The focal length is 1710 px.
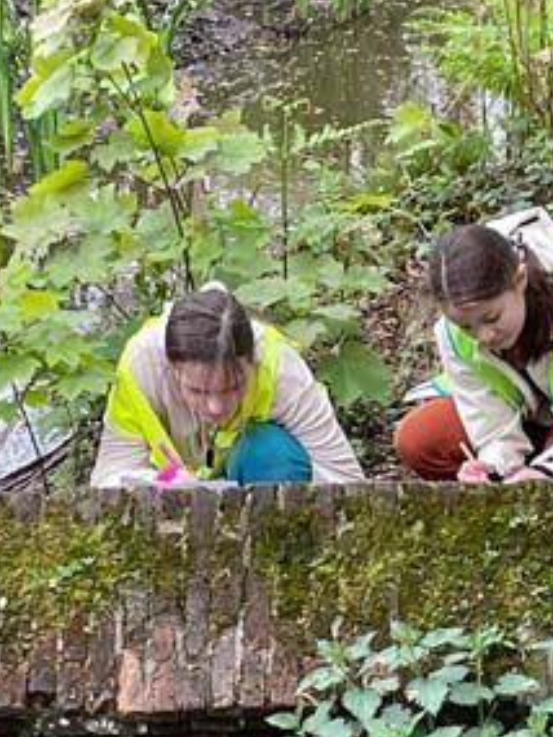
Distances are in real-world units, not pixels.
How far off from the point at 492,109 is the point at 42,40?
3.17 m

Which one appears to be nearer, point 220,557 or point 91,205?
point 220,557

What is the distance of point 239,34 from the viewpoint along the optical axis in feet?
27.4

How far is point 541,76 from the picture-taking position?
527 centimetres

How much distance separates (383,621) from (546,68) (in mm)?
2745

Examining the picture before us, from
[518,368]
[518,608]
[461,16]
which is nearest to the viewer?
[518,608]

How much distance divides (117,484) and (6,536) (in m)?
0.34

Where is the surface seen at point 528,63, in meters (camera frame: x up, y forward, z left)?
(0.93, 5.28, -0.77)

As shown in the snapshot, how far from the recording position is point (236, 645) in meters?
2.93

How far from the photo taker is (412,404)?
4.46 meters

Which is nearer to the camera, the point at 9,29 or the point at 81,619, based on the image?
the point at 81,619

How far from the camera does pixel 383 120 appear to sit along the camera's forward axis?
22.9ft

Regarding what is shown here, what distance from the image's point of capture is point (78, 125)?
371 cm

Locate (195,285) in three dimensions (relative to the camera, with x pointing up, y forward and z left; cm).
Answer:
(19, 398, 19)

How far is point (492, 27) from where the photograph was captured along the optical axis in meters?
5.77

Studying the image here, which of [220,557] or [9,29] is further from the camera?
[9,29]

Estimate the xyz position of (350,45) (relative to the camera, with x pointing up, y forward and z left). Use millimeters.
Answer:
(1532, 8195, -351)

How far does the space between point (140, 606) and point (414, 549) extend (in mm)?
491

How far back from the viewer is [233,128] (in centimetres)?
387

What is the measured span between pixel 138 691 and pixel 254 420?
0.80 metres

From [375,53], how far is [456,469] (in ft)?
15.1

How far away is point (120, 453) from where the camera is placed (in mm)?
3586

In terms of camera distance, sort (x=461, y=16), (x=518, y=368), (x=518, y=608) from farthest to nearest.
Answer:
(x=461, y=16) > (x=518, y=368) > (x=518, y=608)
